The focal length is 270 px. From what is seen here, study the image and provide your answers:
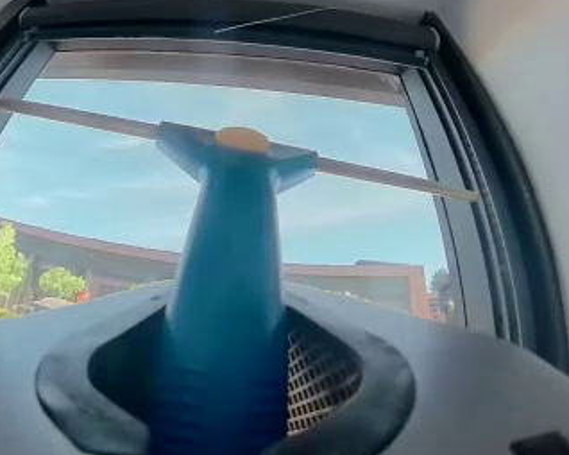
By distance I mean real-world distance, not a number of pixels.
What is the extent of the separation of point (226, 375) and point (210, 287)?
0.026 m

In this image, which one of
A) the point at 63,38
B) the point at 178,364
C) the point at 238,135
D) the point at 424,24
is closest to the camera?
the point at 178,364

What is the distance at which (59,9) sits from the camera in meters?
0.274

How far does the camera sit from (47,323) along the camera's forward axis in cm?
6.0

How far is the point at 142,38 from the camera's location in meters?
0.323

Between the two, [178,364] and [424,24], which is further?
[424,24]

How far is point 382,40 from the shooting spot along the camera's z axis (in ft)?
1.289

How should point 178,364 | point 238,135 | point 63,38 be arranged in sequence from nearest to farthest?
point 178,364 → point 238,135 → point 63,38

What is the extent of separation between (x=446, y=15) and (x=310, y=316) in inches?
24.15

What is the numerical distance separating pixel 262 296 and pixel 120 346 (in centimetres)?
4.4

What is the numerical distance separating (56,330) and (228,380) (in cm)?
4.9

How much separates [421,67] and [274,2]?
28.6cm

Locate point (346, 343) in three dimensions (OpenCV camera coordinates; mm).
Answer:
(18, 33, 79)

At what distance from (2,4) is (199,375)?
0.842m

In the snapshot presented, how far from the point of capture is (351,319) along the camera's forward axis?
9.1 cm

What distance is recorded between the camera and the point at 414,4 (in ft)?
1.355

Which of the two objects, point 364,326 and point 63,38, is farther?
point 63,38

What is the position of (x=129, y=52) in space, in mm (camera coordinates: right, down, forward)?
(-315, -351, 416)

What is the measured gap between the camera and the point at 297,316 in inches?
3.63

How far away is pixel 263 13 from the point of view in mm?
347

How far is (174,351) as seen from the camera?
3.04 inches

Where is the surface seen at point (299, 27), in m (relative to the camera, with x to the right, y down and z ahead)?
(0.038, -0.315, 0.361)

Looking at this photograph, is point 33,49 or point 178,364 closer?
point 178,364
